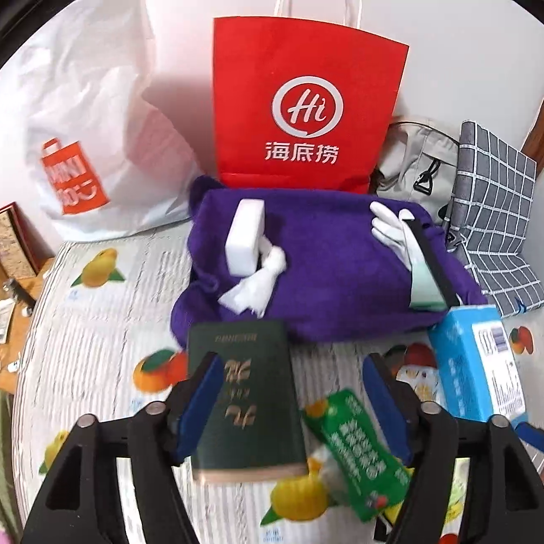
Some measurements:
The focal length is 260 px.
Looking at the frame, which way is the grey checked cloth @ 486,223 from the dark green book, up or down?

up

If the white plastic bag @ 112,170 were slid to the dark green book, which way would it move in the image, down or up?

down

Answer right or left: where is the white plastic bag @ 112,170 relative to the white sponge block @ 242,246 in the photo?

left

To get to the red paper bag @ 305,95, what vertical direction in the photo does the grey checked cloth @ 486,223 need to move in?

up

Relative to the white sponge block @ 242,246, tell me if the grey checked cloth @ 486,223 is right or left in the image.

right

